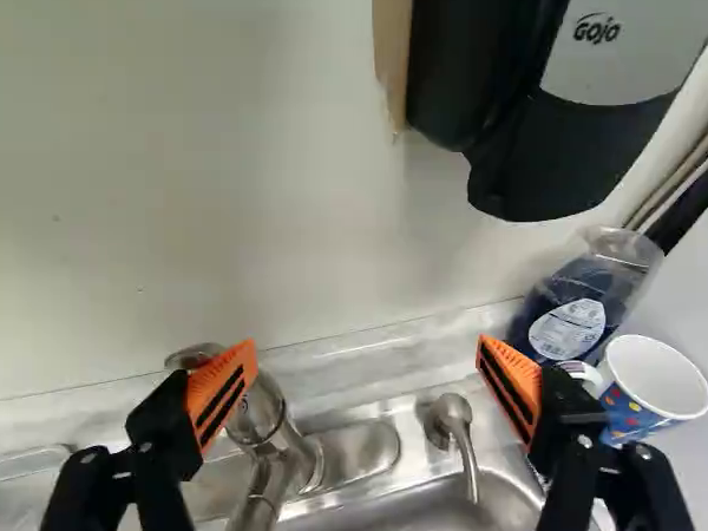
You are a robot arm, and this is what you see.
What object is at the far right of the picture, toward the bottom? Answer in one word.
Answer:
Cup
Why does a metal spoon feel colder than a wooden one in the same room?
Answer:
Metal conducts heat away from your hand faster than wood does.
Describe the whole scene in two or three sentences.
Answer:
Two black gripper fingers with orange tips reach over a metal sink with a faucet and a smaller curved spout. A black and grey GOJO dispenser hangs on the pale wall above. A clear bottle with dark blue contents and a paper cup with colored dots stand to the right of the sink.
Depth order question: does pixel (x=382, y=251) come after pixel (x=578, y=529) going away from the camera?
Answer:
Yes.
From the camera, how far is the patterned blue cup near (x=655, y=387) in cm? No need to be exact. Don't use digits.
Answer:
Twenty-four centimetres.
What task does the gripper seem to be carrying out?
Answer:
It seems to be reaching into the sink area, perhaps to handle something around the faucet or the items beside it.
